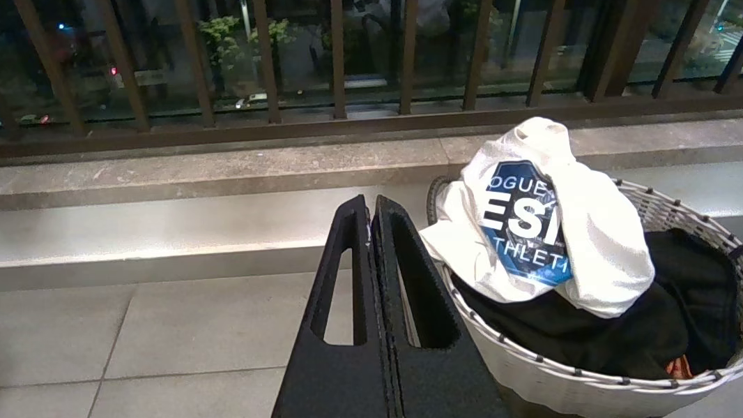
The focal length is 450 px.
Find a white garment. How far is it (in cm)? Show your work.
Location: (504, 252)
Opposite edges: (469, 163), (623, 311)
Span in the image = √((623 - 469)² + (311 - 163)²) = 214 px
Physical span ≈ 25.3 cm
Depth = focal length × physical span / span in the image = 450 × 25.3 / 214 = 53.2 cm
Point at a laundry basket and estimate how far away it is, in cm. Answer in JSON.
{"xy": [584, 411], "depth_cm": 51.3}
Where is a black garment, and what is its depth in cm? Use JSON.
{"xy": [677, 322], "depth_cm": 52.0}
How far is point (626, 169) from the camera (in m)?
0.881
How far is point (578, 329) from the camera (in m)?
0.527
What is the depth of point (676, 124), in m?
0.909
